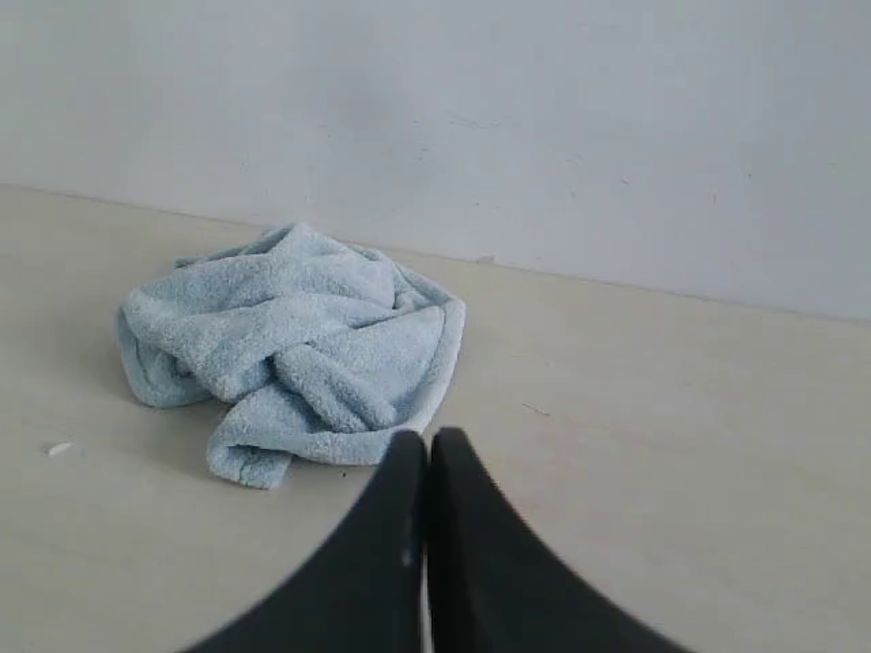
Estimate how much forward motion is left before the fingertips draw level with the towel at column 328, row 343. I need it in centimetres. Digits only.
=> 33.2
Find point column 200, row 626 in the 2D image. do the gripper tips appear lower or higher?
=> higher
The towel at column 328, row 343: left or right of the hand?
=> left
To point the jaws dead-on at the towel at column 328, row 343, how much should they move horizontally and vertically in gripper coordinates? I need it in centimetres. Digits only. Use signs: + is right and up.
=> [-7.0, -12.3]
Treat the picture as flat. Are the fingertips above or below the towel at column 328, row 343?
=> below
